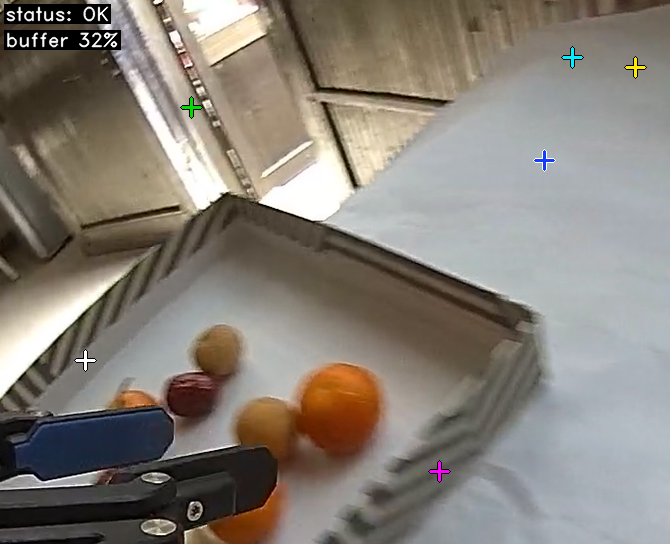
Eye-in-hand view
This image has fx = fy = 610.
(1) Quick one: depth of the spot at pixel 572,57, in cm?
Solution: 44.6 centimeters
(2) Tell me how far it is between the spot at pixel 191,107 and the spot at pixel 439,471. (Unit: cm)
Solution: 191.1 centimeters
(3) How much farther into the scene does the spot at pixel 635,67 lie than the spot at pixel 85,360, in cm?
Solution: 7.6 centimeters
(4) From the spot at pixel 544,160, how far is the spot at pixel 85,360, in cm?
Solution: 28.7 centimeters
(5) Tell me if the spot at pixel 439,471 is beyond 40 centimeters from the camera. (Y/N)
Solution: N
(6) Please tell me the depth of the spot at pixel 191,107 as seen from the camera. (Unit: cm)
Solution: 192.1 centimeters
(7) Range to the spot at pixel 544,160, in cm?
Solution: 33.8 centimeters
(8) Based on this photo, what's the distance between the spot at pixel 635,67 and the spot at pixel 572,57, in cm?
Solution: 5.5 centimeters
